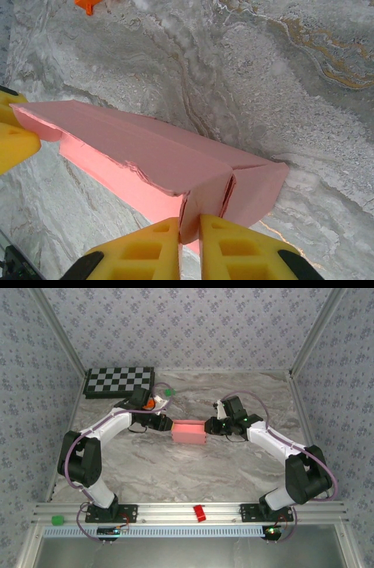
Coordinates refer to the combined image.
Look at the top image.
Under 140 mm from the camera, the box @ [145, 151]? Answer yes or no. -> yes
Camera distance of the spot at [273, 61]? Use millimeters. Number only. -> 192
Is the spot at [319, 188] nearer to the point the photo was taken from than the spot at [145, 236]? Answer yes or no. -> no
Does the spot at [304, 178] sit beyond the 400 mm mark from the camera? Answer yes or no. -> no
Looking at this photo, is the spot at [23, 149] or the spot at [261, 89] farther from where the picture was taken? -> spot at [261, 89]
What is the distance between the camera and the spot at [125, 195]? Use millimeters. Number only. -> 127
